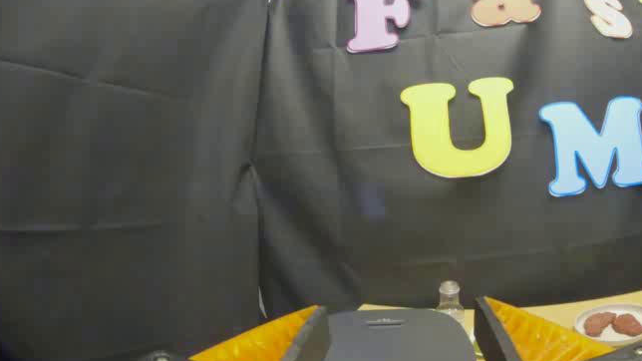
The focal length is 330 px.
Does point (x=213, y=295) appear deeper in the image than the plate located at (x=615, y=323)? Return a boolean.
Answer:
True
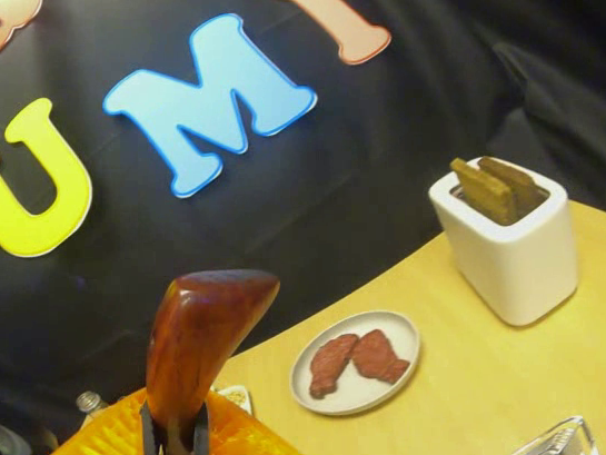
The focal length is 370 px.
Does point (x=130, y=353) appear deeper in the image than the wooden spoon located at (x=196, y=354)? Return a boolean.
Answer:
True
